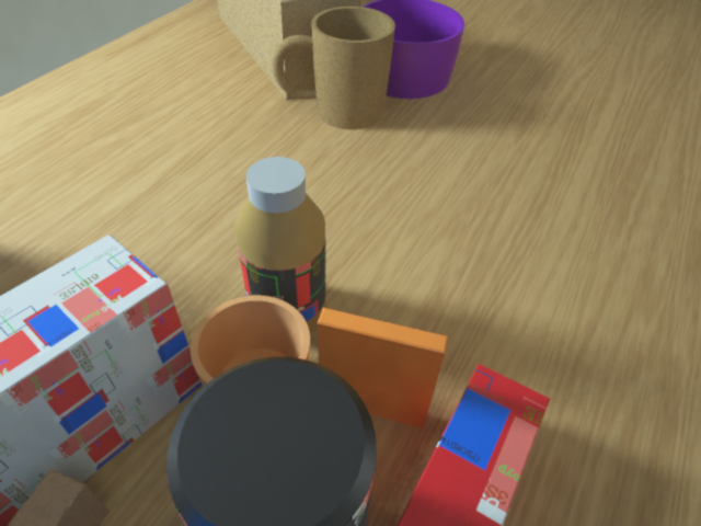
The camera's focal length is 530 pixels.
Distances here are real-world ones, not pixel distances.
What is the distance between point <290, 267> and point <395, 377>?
8 cm
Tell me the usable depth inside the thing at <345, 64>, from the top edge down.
8 cm
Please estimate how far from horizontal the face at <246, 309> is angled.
86°
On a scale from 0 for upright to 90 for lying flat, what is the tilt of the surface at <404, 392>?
0°
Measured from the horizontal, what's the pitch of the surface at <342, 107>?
86°
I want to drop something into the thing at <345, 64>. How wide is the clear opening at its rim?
6 cm
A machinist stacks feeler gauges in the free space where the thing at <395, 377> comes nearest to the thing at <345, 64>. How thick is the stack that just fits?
27 cm
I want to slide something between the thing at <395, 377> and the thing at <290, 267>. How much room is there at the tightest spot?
4 cm
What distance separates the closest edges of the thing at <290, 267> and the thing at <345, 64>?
19 cm
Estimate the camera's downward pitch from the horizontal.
47°
